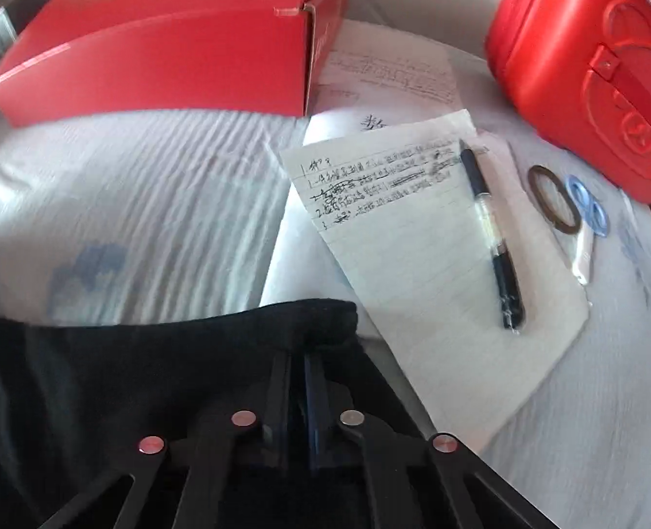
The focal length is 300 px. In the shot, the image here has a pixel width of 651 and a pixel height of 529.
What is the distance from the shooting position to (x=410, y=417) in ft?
0.372

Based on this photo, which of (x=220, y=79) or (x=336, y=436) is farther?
(x=220, y=79)

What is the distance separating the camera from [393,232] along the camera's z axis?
0.148m

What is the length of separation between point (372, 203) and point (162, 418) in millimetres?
147

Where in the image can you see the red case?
[594,62]

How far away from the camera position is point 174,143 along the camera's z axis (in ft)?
0.546

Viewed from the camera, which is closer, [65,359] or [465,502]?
[465,502]

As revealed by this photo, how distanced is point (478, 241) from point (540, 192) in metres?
0.093

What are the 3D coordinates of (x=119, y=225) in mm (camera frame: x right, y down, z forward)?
(-118, -24, 141)

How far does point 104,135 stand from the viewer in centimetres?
17.0

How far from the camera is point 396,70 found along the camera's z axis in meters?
0.218

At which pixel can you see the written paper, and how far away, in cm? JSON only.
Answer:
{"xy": [425, 239], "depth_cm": 14.9}

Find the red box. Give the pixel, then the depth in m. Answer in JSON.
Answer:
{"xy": [166, 46], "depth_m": 0.126}

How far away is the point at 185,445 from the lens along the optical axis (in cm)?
6.4

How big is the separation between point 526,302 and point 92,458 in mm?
244

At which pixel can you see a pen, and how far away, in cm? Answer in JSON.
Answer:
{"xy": [493, 237], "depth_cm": 15.5}

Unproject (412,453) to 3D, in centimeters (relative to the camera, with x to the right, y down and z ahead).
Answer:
(2.5, 5.0, 6.6)

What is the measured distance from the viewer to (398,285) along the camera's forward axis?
137 millimetres

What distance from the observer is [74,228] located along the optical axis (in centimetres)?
13.7

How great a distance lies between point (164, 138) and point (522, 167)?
26.3 centimetres

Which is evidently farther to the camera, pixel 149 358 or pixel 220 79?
pixel 220 79
